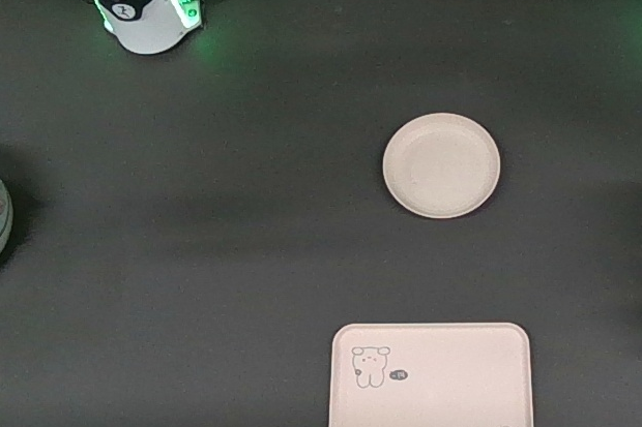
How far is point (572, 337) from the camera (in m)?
1.05
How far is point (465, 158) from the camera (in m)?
1.16
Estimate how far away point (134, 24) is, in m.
1.20
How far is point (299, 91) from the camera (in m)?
1.23
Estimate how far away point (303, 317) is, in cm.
108.0
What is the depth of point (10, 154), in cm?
120.6
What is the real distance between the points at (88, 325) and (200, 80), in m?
0.48
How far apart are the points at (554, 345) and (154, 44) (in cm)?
89.5
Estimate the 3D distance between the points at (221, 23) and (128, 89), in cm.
21.2
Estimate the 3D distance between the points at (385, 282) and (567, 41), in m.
0.56
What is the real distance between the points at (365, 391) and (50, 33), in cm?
92.7
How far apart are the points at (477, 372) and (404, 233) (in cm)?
25.9
